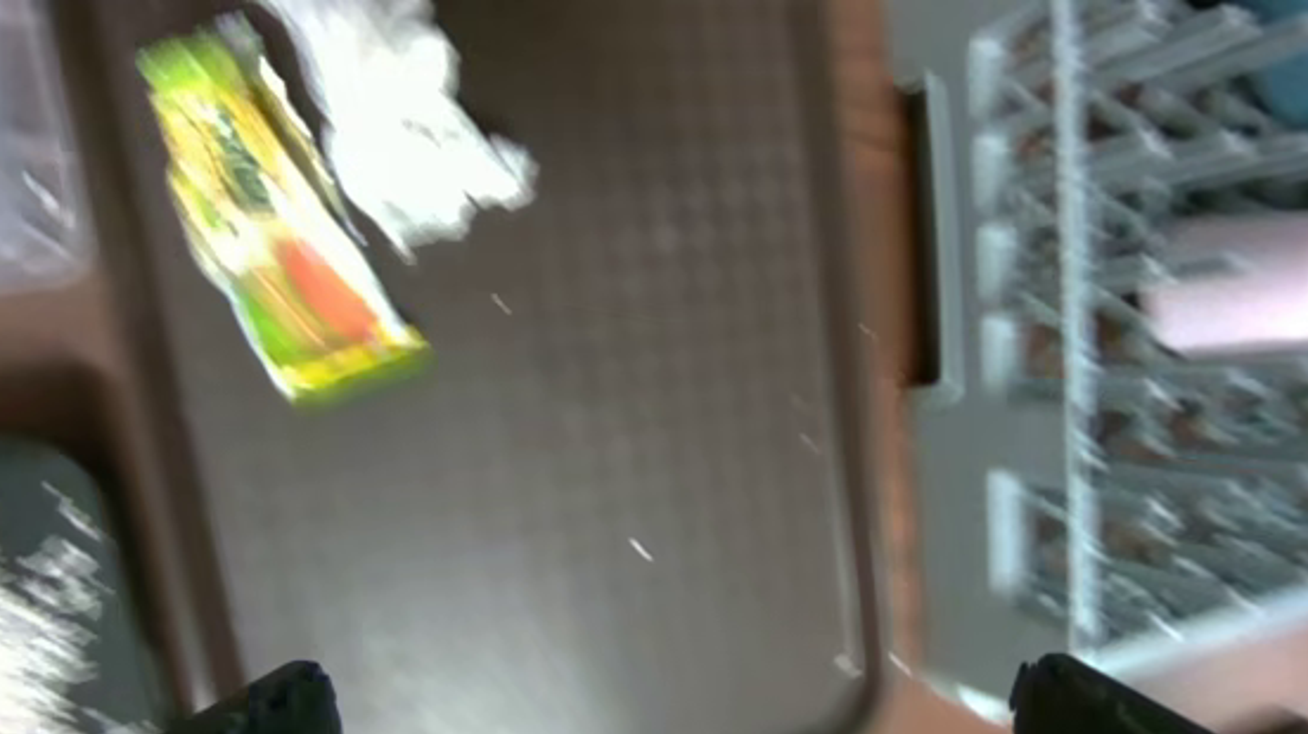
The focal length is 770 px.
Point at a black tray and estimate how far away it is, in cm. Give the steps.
Position in the image: (553, 536)
Opposite edges: (183, 435), (863, 378)
Size in pixels = √((863 − 183)² + (435 − 378)²) = 682 px
Physical size ≈ 29.7 cm
Distance from the camera = focal length × physical size ÷ size in pixels = 770 × 29.7 ÷ 682 = 33.5 cm
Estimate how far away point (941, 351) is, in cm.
37.5
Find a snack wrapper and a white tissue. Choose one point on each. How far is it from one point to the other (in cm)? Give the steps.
Snack wrapper: pixel (273, 249), depth ≈ 28.2 cm
White tissue: pixel (420, 169), depth ≈ 28.8 cm
Offset in the image plane ≈ 6.1 cm
Depth offset = 28.8 − 28.2 = 0.6 cm
Total distance = √(offset in the image plane² + depth offset²) = √(6.1² + 0.6²) = 6.1 cm
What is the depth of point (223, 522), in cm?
29.2
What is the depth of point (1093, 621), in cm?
32.9
